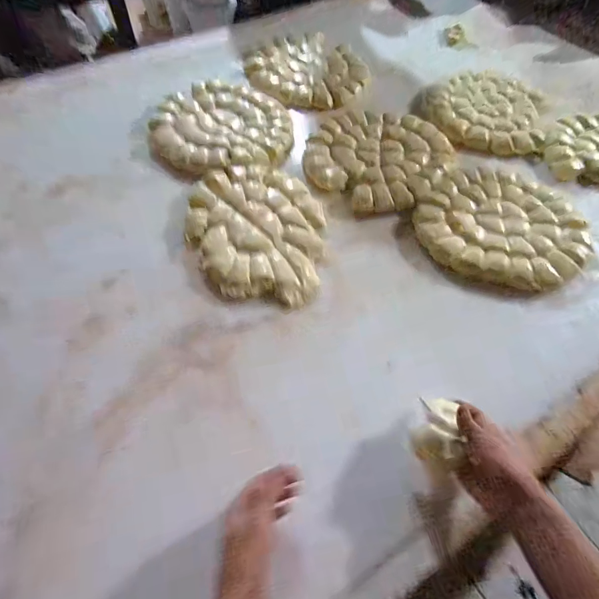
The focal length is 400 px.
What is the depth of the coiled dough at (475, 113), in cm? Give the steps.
Endpoints: (420, 99), (544, 128)
Physical size ≈ 28.4 cm
Apparent size = sqrt((544 - 420)^2 + (128 - 99)^2) = 127 px
Depth = focal length * physical size / apparent size = 400 * 28.4 / 127 = 89.4 cm
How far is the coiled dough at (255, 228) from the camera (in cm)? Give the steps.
Endpoints: (257, 165), (256, 299)
Physical size ≈ 22.8 cm
Apparent size = sqrt((257 - 256)^2 + (299 - 165)^2) = 134 px
Depth = focal length * physical size / apparent size = 400 * 22.8 / 134 = 68.1 cm
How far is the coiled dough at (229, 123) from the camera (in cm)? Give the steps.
Endpoints: (148, 136), (292, 118)
Physical size ≈ 30.2 cm
Apparent size = sqrt((292 - 148)^2 + (136 - 118)^2) = 145 px
Depth = focal length * physical size / apparent size = 400 * 30.2 / 145 = 83.3 cm
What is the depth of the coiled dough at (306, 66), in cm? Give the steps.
Endpoints: (248, 82), (366, 65)
Physical size ≈ 28.3 cm
Apparent size = sqrt((366 - 248)^2 + (82 - 65)^2) = 119 px
Depth = focal length * physical size / apparent size = 400 * 28.3 / 119 = 95.1 cm
